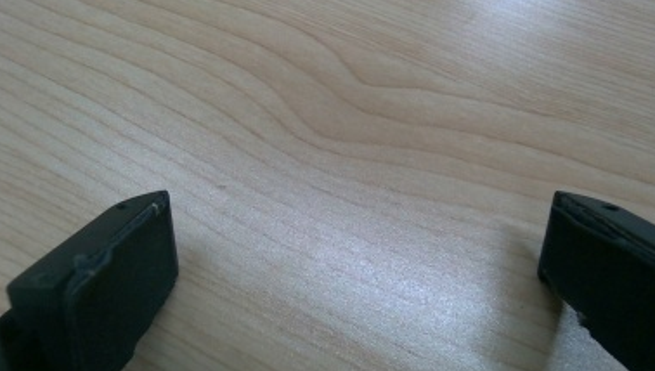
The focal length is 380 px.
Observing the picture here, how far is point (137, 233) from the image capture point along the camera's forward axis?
69mm

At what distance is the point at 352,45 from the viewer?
5.24 inches

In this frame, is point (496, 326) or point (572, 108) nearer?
point (496, 326)

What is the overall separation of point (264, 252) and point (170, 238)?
2.6 cm

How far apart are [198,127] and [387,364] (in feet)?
0.283

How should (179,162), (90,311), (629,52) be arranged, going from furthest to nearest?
(629,52), (179,162), (90,311)

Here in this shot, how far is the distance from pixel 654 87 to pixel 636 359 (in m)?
0.104

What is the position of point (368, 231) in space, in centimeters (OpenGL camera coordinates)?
(1.1, -1.2, -10.3)

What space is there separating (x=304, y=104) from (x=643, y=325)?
0.097 m

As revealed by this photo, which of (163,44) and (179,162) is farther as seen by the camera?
(163,44)

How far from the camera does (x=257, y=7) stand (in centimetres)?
14.2

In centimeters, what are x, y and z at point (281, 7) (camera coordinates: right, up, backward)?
(-1.7, 6.7, -14.2)

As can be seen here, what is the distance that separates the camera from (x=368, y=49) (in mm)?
132

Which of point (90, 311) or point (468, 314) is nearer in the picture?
point (90, 311)

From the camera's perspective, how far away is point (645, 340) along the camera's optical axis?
0.206 ft

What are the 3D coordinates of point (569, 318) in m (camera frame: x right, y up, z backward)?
(0.060, -0.033, -0.093)

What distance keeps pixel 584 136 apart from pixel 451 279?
0.214 ft

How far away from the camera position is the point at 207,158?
0.369 feet

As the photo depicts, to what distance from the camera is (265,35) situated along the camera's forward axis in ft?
0.444

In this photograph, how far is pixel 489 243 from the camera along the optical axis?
0.102 meters

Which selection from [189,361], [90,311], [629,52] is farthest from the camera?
[629,52]

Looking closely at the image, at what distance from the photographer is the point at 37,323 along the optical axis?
0.053 meters
